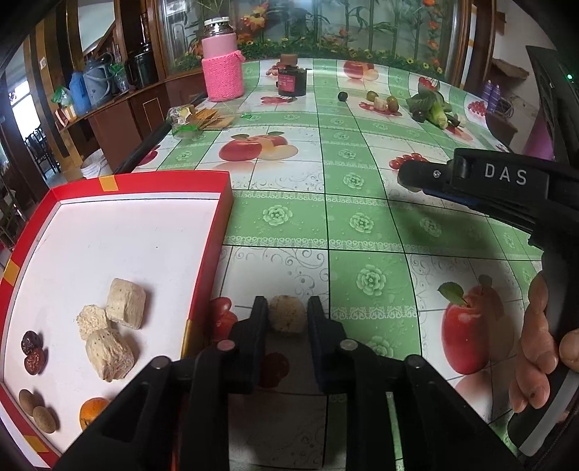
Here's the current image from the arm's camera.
please estimate depth for the fruit-print tablecloth at 362,221
Measure in millimeters.
=> Roughly 168 mm.
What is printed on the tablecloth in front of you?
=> It has a green and white checked pattern with red fruit and pale flowers.
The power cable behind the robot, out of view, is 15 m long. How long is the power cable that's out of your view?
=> The power cable is 15 m long.
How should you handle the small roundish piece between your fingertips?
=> Close your fingers gently around its sides and lift it straight up so it doesn't slip or get crushed.
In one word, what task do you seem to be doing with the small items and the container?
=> Sorting
